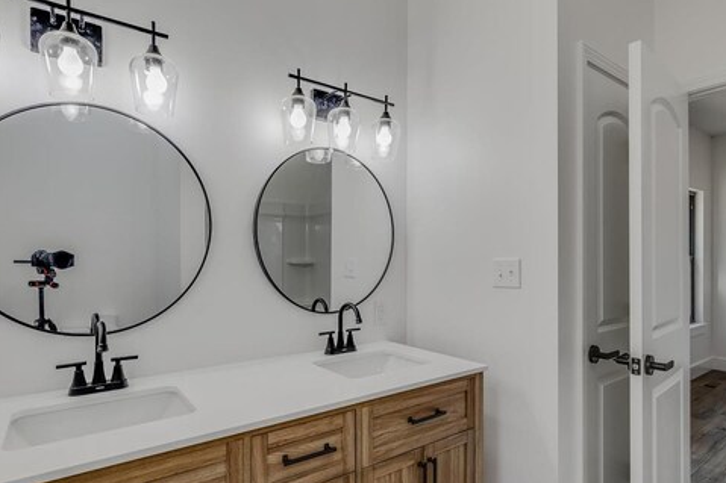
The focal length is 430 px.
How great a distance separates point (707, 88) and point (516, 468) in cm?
191

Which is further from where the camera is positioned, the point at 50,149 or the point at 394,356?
the point at 394,356

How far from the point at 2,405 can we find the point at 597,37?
98.5 inches

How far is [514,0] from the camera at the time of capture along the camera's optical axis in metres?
1.80

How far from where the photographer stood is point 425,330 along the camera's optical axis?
6.93ft

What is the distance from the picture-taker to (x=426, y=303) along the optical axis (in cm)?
211

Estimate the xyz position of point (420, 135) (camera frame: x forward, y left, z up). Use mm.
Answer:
(2183, -279, 524)

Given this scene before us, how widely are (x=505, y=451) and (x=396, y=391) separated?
2.56 feet

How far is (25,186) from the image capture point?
1231 mm

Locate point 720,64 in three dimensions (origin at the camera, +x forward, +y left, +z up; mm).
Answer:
(2069, -1590, 785)

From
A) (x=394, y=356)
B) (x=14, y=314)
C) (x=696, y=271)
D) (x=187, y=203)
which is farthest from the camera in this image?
(x=696, y=271)

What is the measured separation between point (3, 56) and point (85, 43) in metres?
0.26

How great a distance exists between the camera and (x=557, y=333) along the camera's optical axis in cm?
160

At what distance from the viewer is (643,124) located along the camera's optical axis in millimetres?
1569

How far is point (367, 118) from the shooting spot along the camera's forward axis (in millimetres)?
2096

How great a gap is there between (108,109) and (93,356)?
0.81 m

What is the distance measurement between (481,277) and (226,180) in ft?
3.73

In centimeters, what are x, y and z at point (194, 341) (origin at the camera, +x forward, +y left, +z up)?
(150, 62, -37)

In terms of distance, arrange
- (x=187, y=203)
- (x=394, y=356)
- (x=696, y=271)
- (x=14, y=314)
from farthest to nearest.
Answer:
(x=696, y=271)
(x=394, y=356)
(x=187, y=203)
(x=14, y=314)

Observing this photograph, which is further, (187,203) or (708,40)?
(708,40)

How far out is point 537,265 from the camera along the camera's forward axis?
1675 millimetres

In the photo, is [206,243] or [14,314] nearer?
[14,314]

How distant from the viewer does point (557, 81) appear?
5.42 ft
